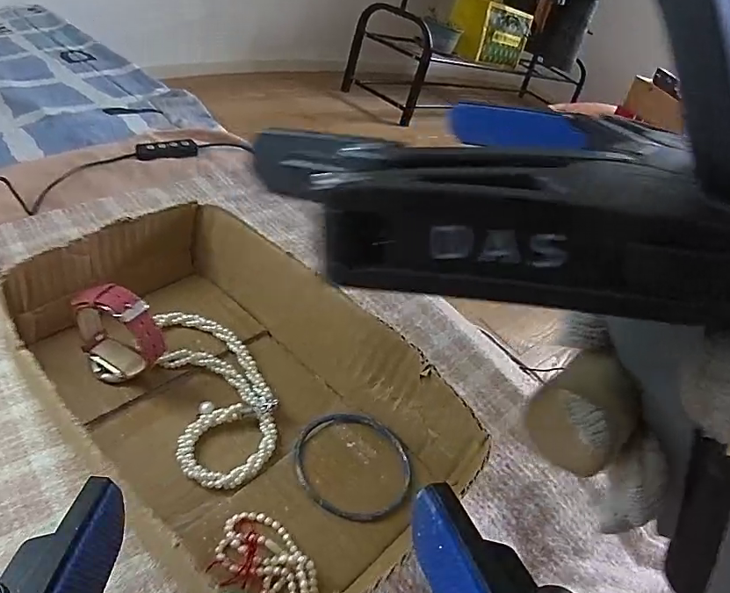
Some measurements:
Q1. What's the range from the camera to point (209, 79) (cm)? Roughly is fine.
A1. 173 cm

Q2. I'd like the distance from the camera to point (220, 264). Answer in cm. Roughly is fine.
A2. 39 cm

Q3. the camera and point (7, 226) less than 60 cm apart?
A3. Yes

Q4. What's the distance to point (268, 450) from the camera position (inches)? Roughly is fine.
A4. 12 in

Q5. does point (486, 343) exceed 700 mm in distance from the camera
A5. No

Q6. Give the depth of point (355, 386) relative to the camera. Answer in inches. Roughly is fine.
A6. 14 in

